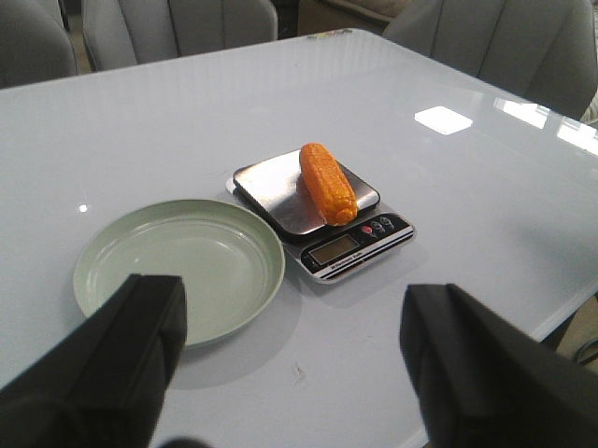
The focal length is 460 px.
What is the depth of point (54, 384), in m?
0.073
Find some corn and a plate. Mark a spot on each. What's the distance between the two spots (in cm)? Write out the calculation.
Corn: pixel (333, 195), depth: about 47.1 cm
Plate: pixel (225, 252), depth: about 49.0 cm
Difference across the image: about 12.9 cm
Depth difference = 49.0 - 47.1 = 1.9 cm
Total distance = sqrt(difference across the image^2 + depth difference^2) = sqrt(12.9^2 + 1.9^2) = 13.0 cm
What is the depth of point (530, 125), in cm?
79.3
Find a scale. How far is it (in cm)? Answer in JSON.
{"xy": [271, 187], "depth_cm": 53.8}
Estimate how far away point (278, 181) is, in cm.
54.8
